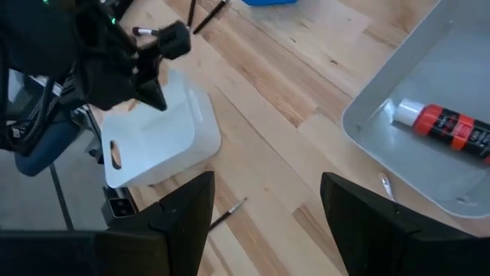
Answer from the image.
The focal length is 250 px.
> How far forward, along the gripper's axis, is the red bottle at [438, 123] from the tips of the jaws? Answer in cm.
14.6 cm.
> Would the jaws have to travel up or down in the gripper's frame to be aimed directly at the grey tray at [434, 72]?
Up.
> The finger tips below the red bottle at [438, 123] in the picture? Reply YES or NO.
YES.
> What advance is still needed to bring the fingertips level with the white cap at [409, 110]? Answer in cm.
16.9 cm.
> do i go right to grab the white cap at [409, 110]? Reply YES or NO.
YES.
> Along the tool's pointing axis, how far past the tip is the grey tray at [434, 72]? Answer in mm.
203 mm.
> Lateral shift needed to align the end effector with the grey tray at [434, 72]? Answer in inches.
Right: 8.3 in.
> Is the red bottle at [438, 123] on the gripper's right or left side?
Right.
